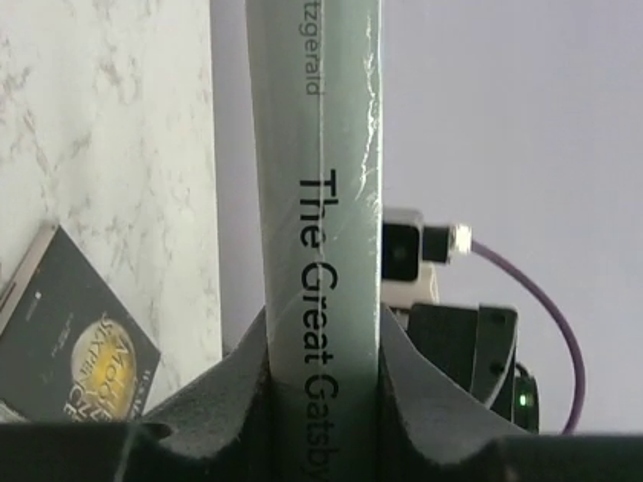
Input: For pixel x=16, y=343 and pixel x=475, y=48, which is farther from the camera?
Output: pixel x=475, y=48
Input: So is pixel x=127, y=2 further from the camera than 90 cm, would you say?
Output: No.
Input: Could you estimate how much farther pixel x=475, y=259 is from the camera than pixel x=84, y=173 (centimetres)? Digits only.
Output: 27.5
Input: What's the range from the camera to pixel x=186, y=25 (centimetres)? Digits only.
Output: 78.2
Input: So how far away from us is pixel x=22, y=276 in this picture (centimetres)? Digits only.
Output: 48.4
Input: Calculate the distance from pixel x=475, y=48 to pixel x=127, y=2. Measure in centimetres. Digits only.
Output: 45.4
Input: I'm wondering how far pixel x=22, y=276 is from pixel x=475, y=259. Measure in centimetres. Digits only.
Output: 58.9
